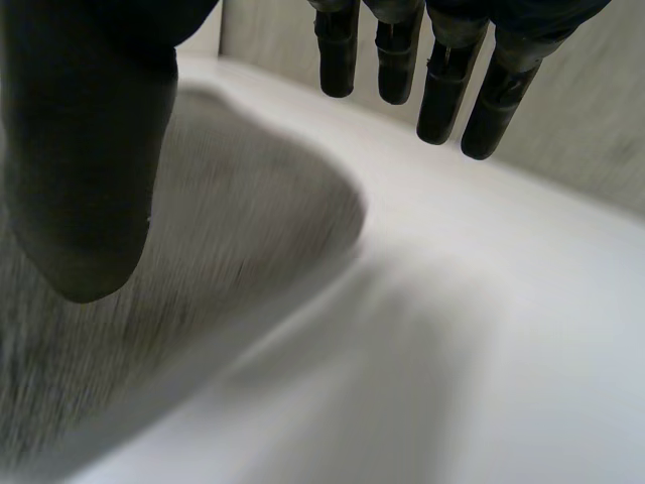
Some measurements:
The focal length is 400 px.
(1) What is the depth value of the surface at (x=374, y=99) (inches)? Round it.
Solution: 27 inches
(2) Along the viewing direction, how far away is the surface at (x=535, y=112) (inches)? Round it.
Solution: 21 inches
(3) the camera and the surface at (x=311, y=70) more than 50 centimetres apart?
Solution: yes
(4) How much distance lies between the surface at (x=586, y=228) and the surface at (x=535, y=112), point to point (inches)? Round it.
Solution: 8 inches
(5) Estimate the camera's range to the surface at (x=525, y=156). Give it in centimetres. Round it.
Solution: 56 centimetres
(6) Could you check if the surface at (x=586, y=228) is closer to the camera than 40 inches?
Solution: yes
